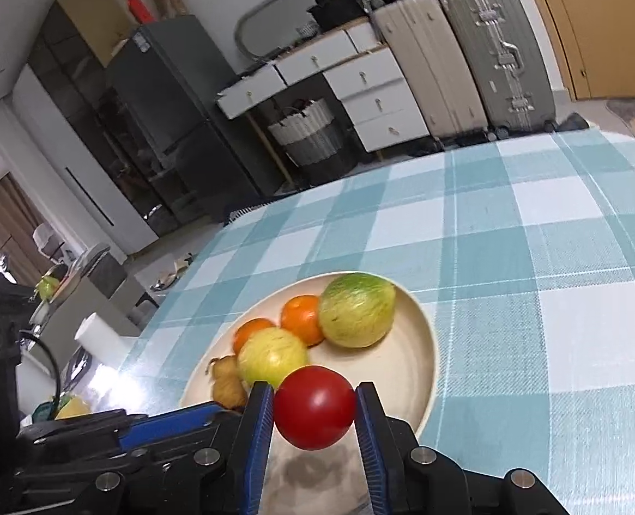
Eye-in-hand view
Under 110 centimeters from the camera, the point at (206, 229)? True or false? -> False
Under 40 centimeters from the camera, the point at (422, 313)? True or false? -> True
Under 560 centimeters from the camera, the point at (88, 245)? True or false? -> True
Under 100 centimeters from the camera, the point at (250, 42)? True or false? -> False
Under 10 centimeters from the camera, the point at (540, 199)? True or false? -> False
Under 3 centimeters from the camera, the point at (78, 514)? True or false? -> False
